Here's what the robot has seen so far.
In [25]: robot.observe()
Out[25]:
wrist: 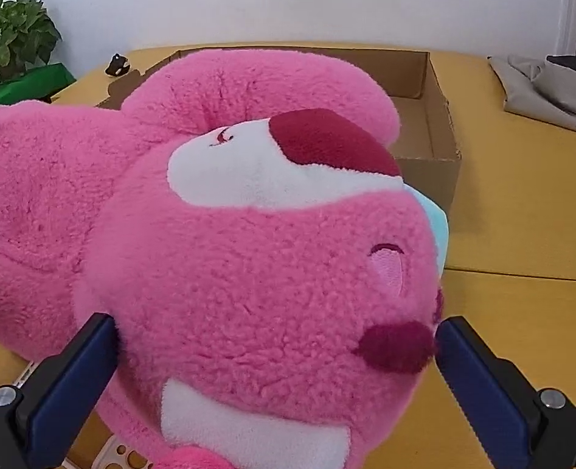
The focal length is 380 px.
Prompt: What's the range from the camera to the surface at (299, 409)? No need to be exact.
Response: Approximately 9 centimeters.

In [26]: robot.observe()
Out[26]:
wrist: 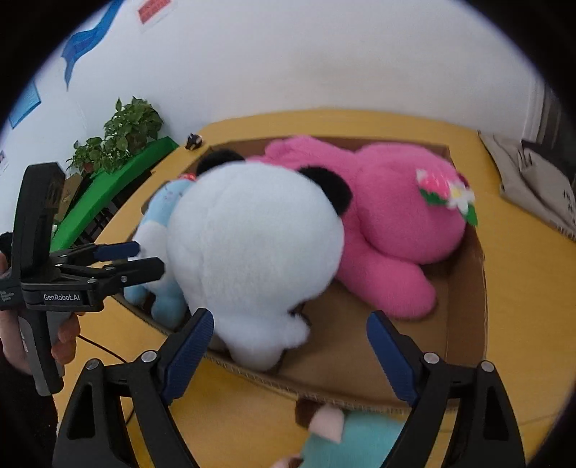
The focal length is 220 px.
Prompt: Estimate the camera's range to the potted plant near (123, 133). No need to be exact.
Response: About 79 centimeters from the camera.

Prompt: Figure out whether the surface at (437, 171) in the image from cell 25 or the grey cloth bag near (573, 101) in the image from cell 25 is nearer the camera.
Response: The surface at (437, 171) in the image from cell 25 is closer.

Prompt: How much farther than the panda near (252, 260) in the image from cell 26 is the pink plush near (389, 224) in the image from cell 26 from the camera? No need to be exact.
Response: Roughly 6 centimeters.

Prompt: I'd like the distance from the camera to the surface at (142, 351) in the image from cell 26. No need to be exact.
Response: 26 centimeters.

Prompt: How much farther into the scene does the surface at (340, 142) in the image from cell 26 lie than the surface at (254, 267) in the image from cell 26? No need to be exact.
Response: Just about 18 centimeters.

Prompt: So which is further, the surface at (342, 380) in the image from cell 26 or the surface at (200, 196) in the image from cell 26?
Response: The surface at (342, 380) in the image from cell 26 is farther.

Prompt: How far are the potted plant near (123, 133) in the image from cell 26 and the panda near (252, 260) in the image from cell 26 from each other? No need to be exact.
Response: Estimated: 120 centimeters.

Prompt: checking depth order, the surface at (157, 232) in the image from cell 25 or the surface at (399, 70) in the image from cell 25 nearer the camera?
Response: the surface at (157, 232) in the image from cell 25

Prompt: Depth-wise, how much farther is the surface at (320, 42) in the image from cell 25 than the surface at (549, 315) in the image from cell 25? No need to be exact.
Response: 66 centimeters behind.

